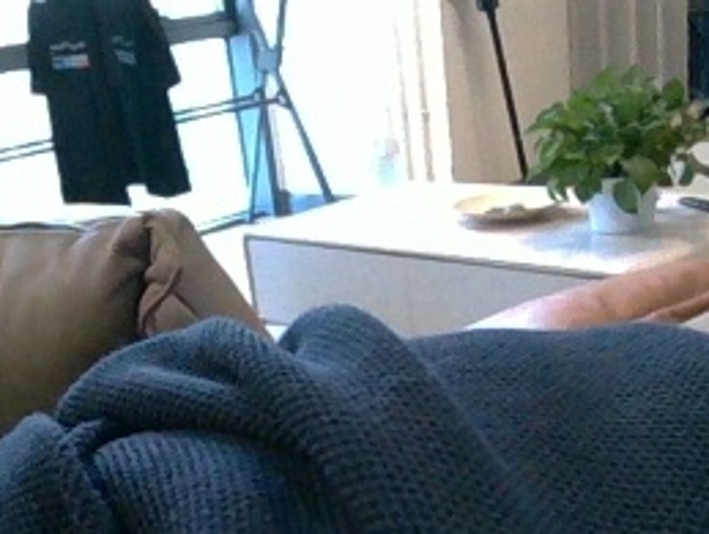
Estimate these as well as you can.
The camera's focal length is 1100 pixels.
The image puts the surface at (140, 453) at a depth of 85 millimeters.
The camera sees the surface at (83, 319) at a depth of 676 millimeters.
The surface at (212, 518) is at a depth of 75 millimeters.
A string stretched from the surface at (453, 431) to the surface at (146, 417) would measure 27 millimeters.
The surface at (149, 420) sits 91 millimeters from the camera.
